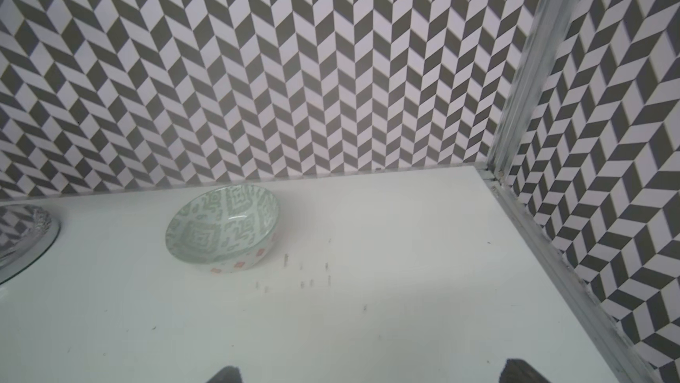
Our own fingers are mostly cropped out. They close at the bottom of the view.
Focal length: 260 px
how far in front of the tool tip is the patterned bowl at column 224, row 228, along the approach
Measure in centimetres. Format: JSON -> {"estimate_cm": 23.9}
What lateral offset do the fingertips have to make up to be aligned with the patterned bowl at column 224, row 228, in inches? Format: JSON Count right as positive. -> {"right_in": -6.4}
